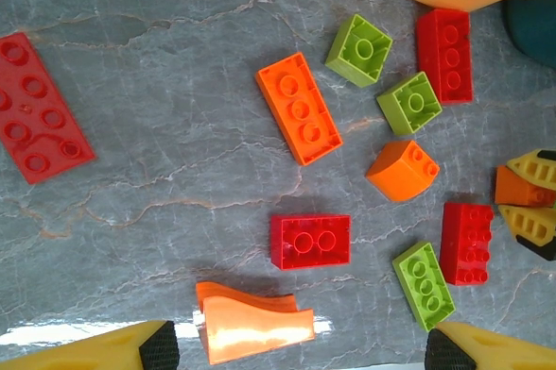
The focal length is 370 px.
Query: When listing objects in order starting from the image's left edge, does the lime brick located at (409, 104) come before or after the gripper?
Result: after
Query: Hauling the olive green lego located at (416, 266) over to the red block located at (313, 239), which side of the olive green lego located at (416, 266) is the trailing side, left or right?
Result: right
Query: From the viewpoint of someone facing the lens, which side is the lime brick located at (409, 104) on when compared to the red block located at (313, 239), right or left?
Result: left
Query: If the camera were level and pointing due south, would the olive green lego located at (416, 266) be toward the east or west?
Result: west
